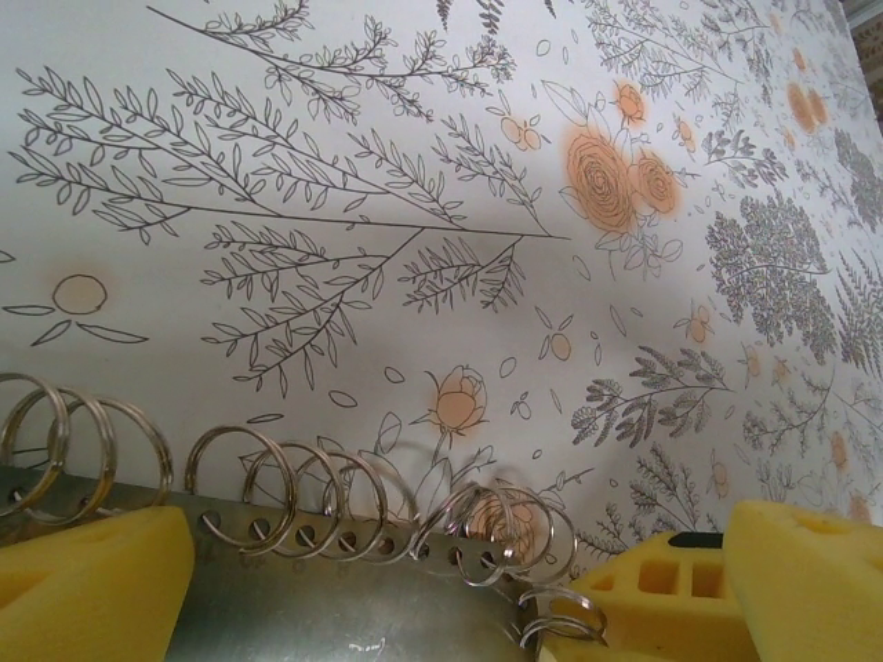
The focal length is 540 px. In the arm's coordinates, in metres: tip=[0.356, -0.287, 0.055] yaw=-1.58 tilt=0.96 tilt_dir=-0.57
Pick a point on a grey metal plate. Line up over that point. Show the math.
Grey metal plate: pixel (268, 607)
Where the gripper would land: (355, 523)
Error right in the picture ~ -0.019 m
Error up in the picture ~ -0.015 m
Picture right, in the arm's axes = (cos(yaw), sin(yaw)) = (cos(-1.58), sin(-1.58)) = (-0.009, -1.000)
Picture up, in the arm's axes = (-sin(yaw), cos(yaw)) = (1.000, -0.009)
Move = error right * picture right + error up * picture up = -0.019 * (-0.009, -1.000) + (-0.015) * (1.000, -0.009) = (-0.015, 0.019) m
Goal = tip + move = (0.356, -0.287) + (-0.015, 0.019) = (0.341, -0.268) m
Length of the move = sqrt((-0.015)**2 + 0.019**2) = 0.024 m
Already lined up (within 0.02 m)? 0.024 >= 0.02, so no
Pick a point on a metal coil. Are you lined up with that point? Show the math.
Metal coil: pixel (473, 504)
Where the gripper would land: (355, 523)
Error right in the picture ~ 0.035 m
Error up in the picture ~ 0.004 m
Picture right, in the arm's axes = (cos(yaw), sin(yaw)) = (cos(-1.58), sin(-1.58)) = (-0.009, -1.000)
Picture up, in the arm's axes = (-sin(yaw), cos(yaw)) = (1.000, -0.009)
Move = error right * picture right + error up * picture up = 0.035 * (-0.009, -1.000) + 0.004 * (1.000, -0.009) = (0.004, -0.035) m
Goal = tip + move = (0.356, -0.287) + (0.004, -0.035) = (0.360, -0.322) m
Length of the move = sqrt(0.004**2 + (-0.035)**2) = 0.035 m
Lined up (within 0.02 m)? 0.035 >= 0.02, so no
